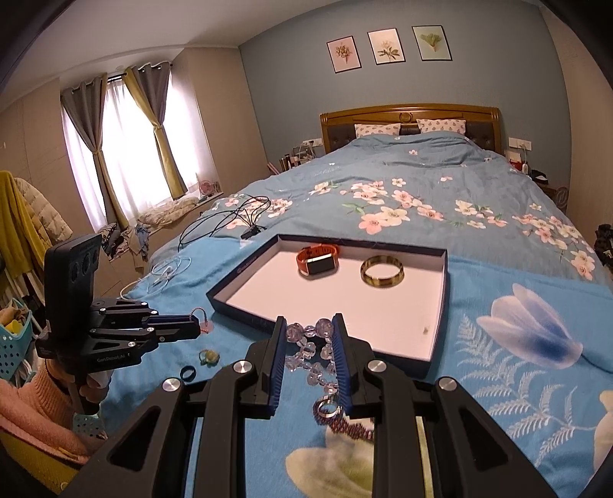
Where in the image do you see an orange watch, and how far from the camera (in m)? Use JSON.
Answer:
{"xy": [317, 261], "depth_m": 0.345}

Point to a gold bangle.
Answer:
(382, 271)

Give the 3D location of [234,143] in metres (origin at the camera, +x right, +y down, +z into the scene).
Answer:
(-0.868, -1.432, 2.415)

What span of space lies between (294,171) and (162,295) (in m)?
1.301

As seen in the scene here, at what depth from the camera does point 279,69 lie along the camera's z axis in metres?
2.014

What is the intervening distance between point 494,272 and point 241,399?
1.142 feet

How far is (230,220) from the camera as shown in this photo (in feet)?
3.195

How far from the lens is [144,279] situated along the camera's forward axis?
472mm

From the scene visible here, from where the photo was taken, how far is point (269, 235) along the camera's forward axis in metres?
0.672

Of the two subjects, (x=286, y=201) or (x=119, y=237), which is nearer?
(x=286, y=201)

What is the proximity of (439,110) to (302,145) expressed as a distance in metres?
1.563

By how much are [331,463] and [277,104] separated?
3053 mm

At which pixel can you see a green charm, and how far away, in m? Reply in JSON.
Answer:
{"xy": [208, 356], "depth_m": 0.247}

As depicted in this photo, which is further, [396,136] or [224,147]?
[224,147]

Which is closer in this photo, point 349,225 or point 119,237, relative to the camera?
point 349,225

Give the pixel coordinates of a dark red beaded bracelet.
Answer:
(345, 428)

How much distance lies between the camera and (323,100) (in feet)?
6.739

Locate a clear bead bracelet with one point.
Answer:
(310, 356)

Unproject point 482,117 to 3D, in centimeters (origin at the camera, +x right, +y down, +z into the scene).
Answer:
(148.5, -126.2, 128.5)

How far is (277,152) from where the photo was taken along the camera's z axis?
2.753m

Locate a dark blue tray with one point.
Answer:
(440, 306)

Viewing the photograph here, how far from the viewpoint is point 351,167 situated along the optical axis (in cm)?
108.1

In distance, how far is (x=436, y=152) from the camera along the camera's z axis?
1.341 metres
